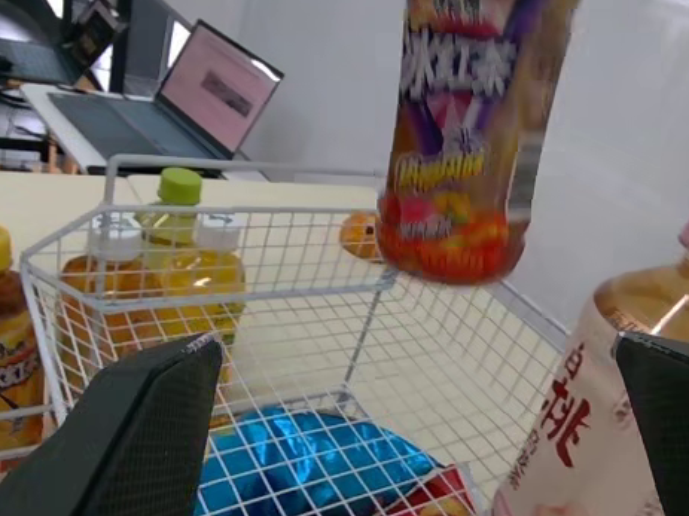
Tell me which of the spot at pixel (171, 286) and the spot at pixel (649, 292) is more distant from the lens.
=> The spot at pixel (171, 286) is further away.
What's the depth of the spot at pixel (567, 420) in this frame in cm?
=> Maybe 19.2 cm.
Does the spot at pixel (558, 501) lie beyond 30 cm of the camera? Reply YES or NO.
=> NO.
What's the distance from my viewpoint to the spot at pixel (572, 431) in cm?
=> 19.1 cm.
What depth does the camera see the spot at pixel (418, 461) at in cm?
=> 35.6 cm from the camera.
i need the depth for the spot at pixel (235, 481)
Use cm.
=> Roughly 30.2 cm from the viewpoint.
